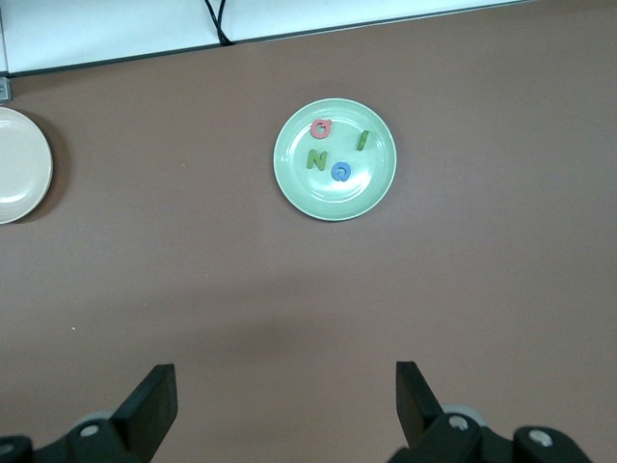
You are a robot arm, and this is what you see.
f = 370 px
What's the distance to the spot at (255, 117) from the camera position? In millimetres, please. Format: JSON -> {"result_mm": 630}
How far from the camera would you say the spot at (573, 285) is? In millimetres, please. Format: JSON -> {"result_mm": 606}
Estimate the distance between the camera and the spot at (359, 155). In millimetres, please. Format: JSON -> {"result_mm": 613}
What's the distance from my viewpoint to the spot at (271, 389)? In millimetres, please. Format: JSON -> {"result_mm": 628}
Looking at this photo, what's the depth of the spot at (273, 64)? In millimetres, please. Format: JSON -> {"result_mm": 629}
